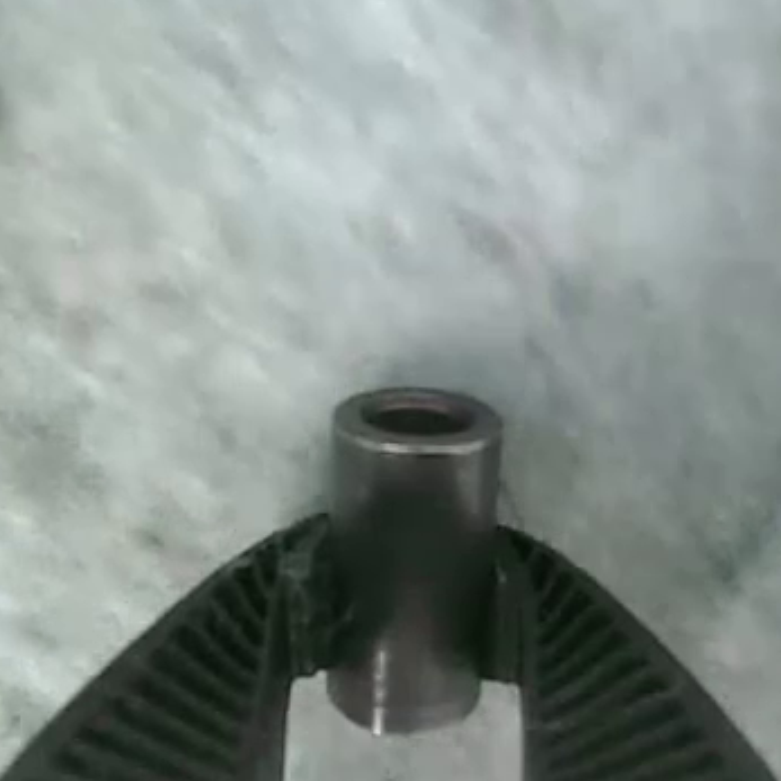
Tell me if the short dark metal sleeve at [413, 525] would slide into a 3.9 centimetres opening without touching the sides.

yes

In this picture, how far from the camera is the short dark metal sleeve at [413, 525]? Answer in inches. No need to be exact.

4 inches or so.

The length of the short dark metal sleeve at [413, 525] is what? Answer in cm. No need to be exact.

Somewhere around 4 centimetres.

